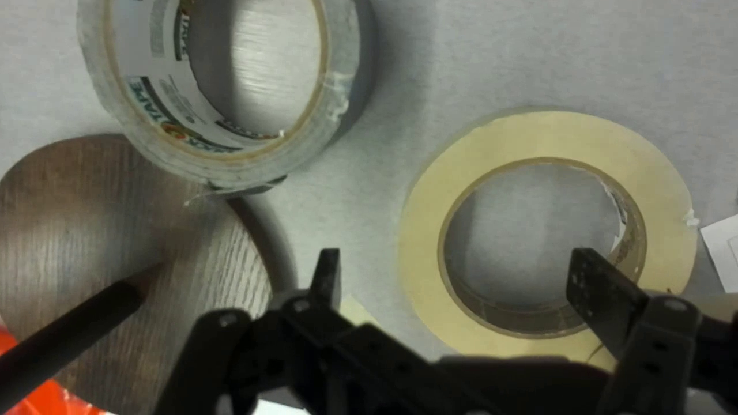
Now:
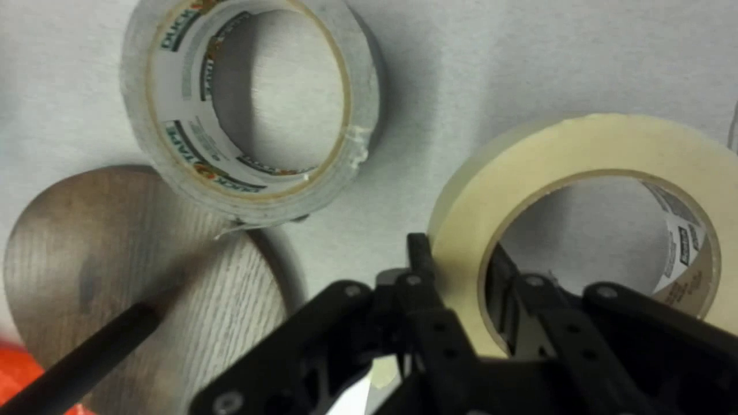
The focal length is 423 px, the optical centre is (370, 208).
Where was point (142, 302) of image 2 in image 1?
[122, 280]
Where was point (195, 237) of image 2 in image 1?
[173, 208]
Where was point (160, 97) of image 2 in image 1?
[123, 48]
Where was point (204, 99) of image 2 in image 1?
[179, 58]
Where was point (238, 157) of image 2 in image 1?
[218, 121]
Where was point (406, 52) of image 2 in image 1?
[395, 0]
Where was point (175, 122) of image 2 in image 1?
[142, 78]
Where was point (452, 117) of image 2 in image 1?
[448, 72]
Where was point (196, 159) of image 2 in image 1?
[165, 118]
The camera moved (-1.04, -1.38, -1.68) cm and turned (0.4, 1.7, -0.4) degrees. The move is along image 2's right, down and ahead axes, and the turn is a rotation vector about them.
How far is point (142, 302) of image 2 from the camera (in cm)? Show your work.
Same point in image 1: (122, 280)
Lens distortion: small
With the camera's turn undone = (122, 280) rotated by (-0.4, -1.7, 0.4) degrees = (104, 283)
Shift in x = 104 - 142 = -38 px
Pixels from centre = 104 - 370 = -266 px
Depth = (focal length * move right - pixels from centre * move ahead) / shift = (423 * (-1.04) - (-266) * (-1.68)) / (-38) = (-439.92 - 446.88) / (-38) = -886.8 / (-38) = 23.3 cm
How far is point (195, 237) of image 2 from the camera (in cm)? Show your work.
Same point in image 1: (173, 208)
Lens distortion: small
With the camera's turn undone = (173, 208) rotated by (-0.4, -1.7, 0.4) degrees = (158, 210)
Shift in x = 158 - 195 = -37 px
Pixels from centre = 158 - 370 = -212 px
Depth = (focal length * move right - pixels from centre * move ahead) / shift = (423 * (-1.04) - (-212) * (-1.68)) / (-37) = (-439.92 - 356.16) / (-37) = -796.08 / (-37) = 21.5 cm
